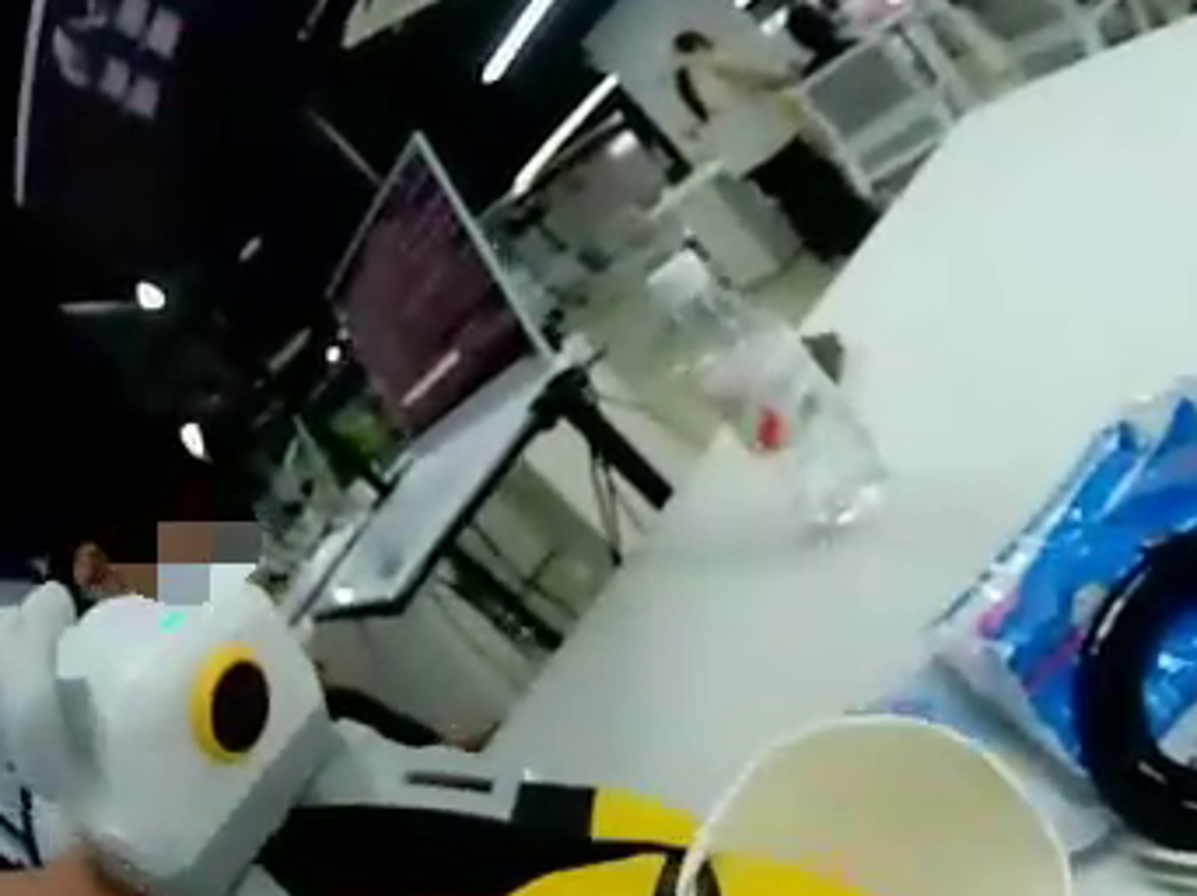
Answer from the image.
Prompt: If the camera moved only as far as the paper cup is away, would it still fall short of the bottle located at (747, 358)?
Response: yes

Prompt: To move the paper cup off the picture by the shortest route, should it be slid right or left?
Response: right

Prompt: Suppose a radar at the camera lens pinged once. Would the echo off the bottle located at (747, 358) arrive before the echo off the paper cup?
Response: no

